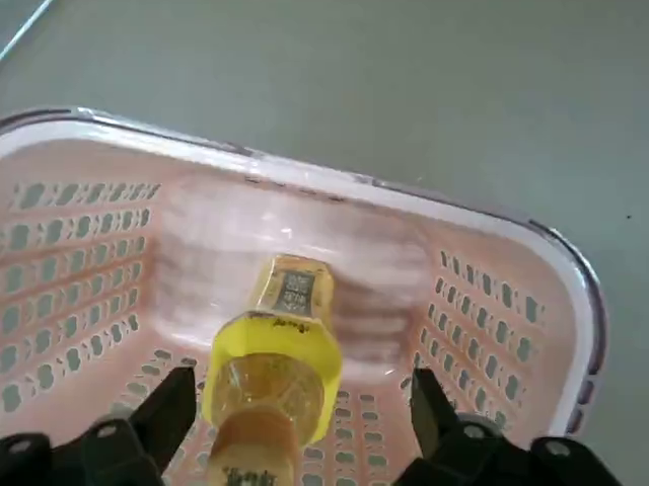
Check the distance from my fingertips to the pink basket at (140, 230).
roughly 212 mm
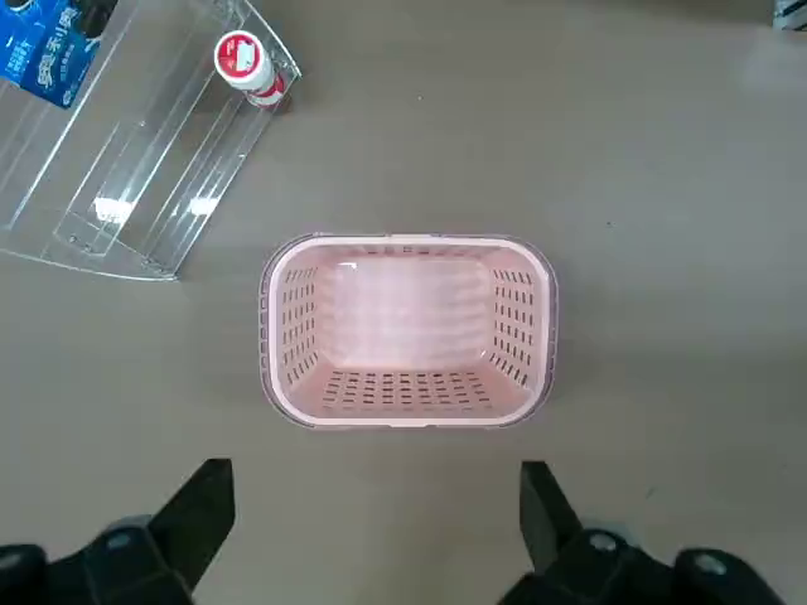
Check the distance from my fingertips to the blue carton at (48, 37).
roughly 439 mm
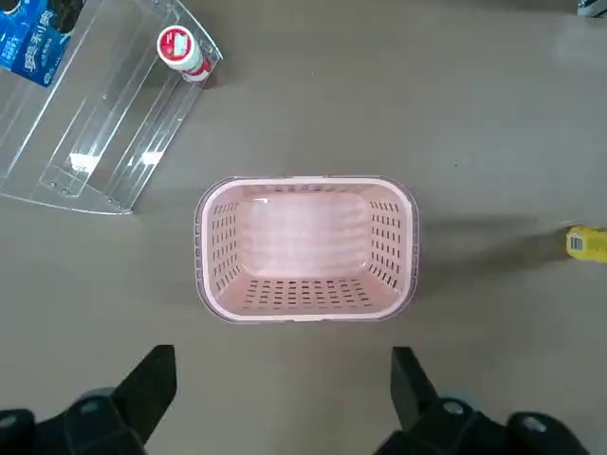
Check the distance from my fingertips to the blue carton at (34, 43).
roughly 441 mm
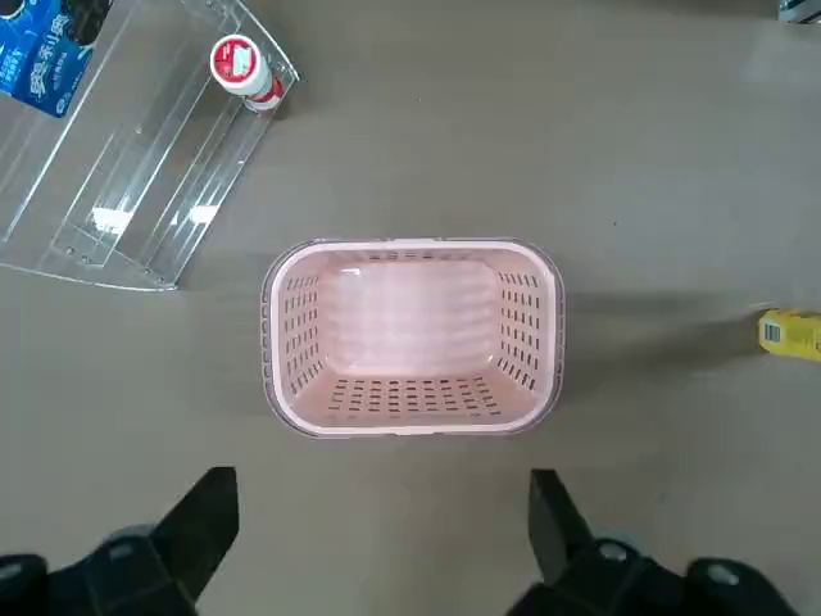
Check the distance from my fingertips to the blue carton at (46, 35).
roughly 442 mm
